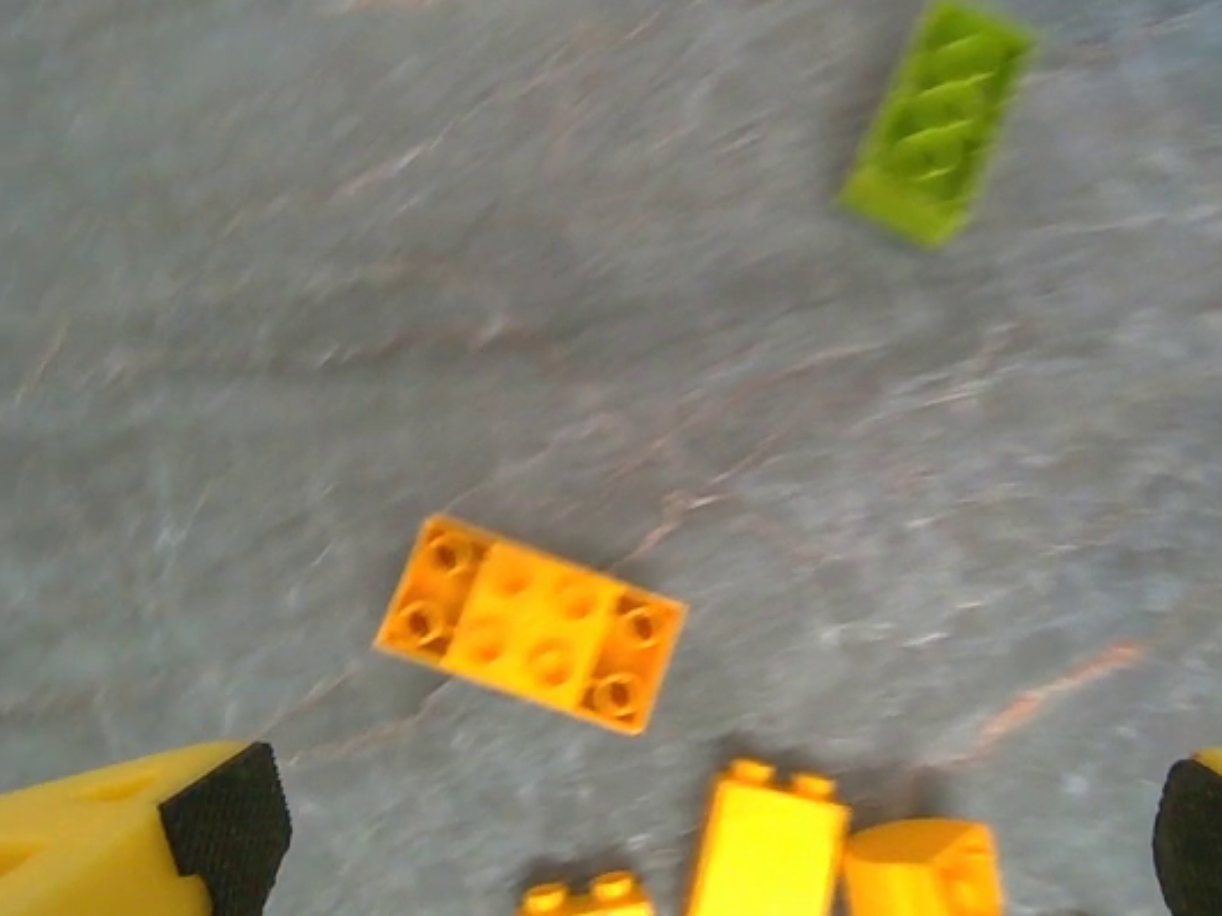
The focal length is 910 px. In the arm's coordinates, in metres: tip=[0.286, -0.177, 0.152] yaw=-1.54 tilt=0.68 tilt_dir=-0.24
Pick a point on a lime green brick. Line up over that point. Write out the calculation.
Lime green brick: pixel (933, 123)
Going straight down, the gripper lands at: (622, 706)
Offset right in the picture: about 0.083 m
Offset up in the picture: about 0.153 m
Picture right, in the arm's axes = (cos(yaw), sin(yaw)) = (cos(-1.54), sin(-1.54)) = (0.031, -1.000)
Picture up, in the arm's axes = (-sin(yaw), cos(yaw)) = (1.000, 0.031)
Move = offset right * picture right + offset up * picture up = 0.083 * (0.031, -1.000) + 0.153 * (1.000, 0.031) = (0.156, -0.078) m
Goal = tip + move = (0.286, -0.177) + (0.156, -0.078) = (0.442, -0.255) m
Distance to move = sqrt(0.156^2 + (-0.078)^2) = 0.174 m
Lined up to begin with (within 0.02 m)? 0.174 >= 0.02, so no
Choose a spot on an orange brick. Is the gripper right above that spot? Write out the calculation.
Orange brick: pixel (530, 624)
Going straight down, the gripper lands at: (622, 706)
Offset right in the picture: about -0.021 m
Offset up in the picture: about 0.019 m
Picture right, in the arm's axes = (cos(yaw), sin(yaw)) = (cos(-1.54), sin(-1.54)) = (0.031, -1.000)
Picture up, in the arm's axes = (-sin(yaw), cos(yaw)) = (1.000, 0.031)
Move = offset right * picture right + offset up * picture up = -0.021 * (0.031, -1.000) + 0.019 * (1.000, 0.031) = (0.018, 0.022) m
Goal = tip + move = (0.286, -0.177) + (0.018, 0.022) = (0.304, -0.155) m
Distance to move = sqrt(0.018^2 + 0.022^2) = 0.028 m
Lined up (within 0.02 m)? 0.028 >= 0.02, so no
